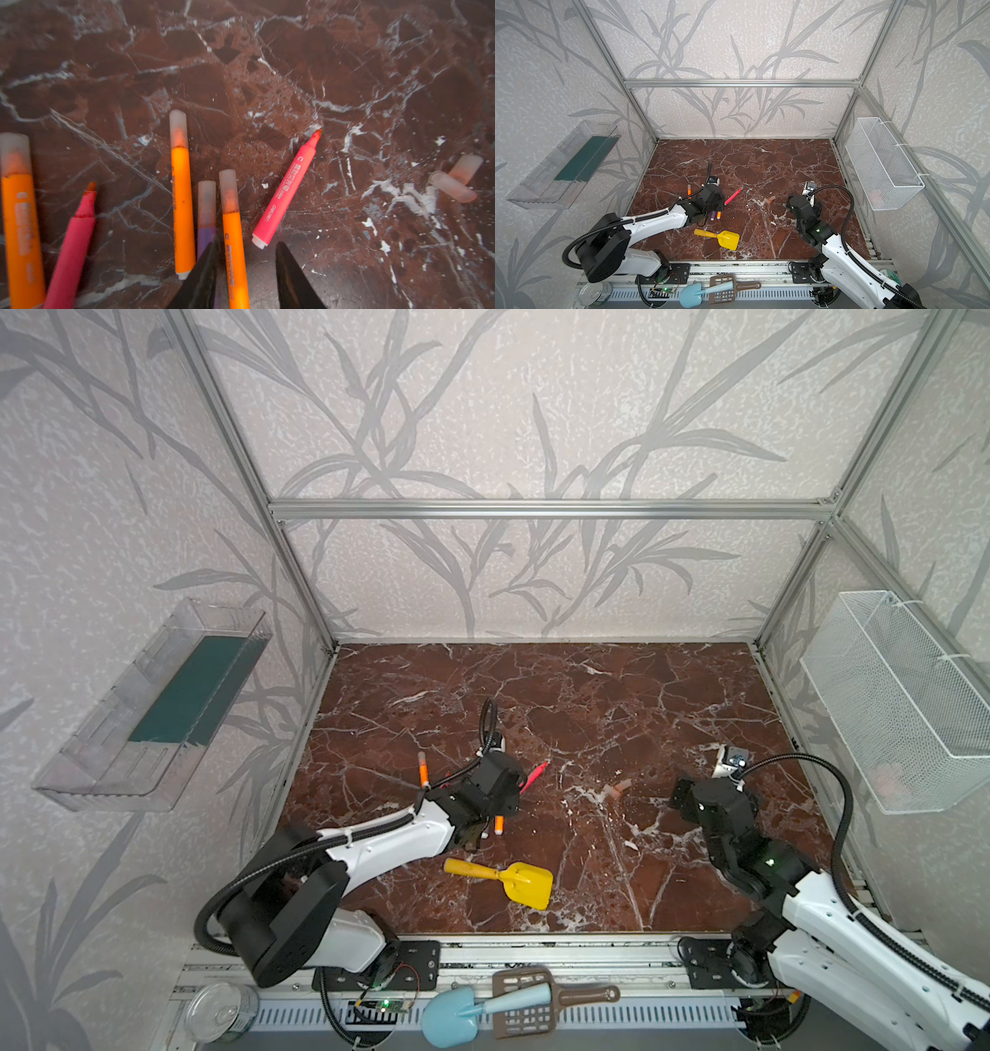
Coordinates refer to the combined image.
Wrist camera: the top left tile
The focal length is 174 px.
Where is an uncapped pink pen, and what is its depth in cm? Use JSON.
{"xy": [284, 190], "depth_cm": 15.5}
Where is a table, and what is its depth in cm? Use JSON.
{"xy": [267, 66], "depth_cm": 20.6}
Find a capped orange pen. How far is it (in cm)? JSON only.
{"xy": [233, 240], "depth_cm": 14.2}
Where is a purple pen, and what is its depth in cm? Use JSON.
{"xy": [206, 213], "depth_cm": 14.5}
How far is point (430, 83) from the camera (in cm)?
22.7
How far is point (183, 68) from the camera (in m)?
0.193
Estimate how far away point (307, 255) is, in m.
0.157
